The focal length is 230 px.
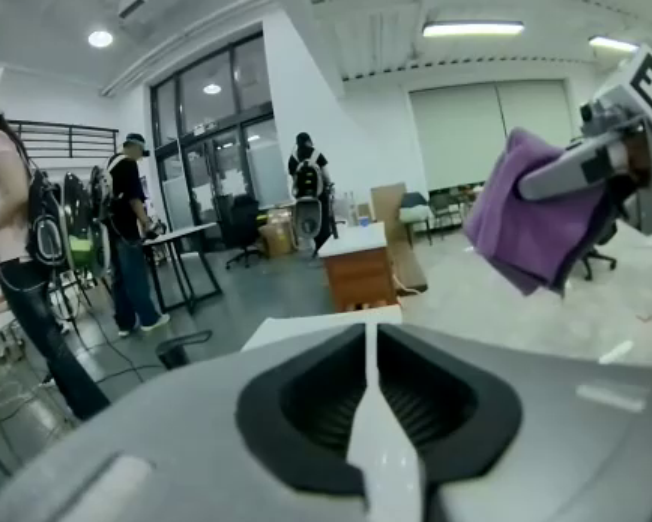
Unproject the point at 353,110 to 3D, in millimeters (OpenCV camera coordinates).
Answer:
(408, -2539, 3302)

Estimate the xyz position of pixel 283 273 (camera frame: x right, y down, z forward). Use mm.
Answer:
(-531, 154, 2889)

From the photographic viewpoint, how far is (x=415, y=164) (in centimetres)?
341.1

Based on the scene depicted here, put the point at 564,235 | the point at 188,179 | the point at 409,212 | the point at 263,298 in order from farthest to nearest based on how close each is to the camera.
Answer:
the point at 188,179 > the point at 409,212 > the point at 263,298 > the point at 564,235

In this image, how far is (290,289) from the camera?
7.869ft

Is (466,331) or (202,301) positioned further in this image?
(202,301)

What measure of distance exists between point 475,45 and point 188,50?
574.2 centimetres

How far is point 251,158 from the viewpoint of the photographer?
14.261ft

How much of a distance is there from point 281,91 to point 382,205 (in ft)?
9.18

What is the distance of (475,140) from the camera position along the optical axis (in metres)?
3.13

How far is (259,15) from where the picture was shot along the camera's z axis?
9.571ft

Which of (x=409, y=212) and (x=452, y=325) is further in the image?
(x=409, y=212)

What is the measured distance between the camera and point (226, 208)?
4738mm

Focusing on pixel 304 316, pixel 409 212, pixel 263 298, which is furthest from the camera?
pixel 409 212

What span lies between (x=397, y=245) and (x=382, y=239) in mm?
2051

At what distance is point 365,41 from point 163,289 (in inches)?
166.79

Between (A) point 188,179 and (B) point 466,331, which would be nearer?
(B) point 466,331

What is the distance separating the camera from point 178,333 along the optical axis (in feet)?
6.07

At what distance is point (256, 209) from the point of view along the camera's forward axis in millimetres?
3929

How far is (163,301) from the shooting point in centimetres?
221.9

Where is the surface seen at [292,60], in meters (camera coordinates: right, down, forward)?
(-0.770, -3.553, 3.181)

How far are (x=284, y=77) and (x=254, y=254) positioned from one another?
3260mm

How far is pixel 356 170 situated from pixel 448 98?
2.17 m
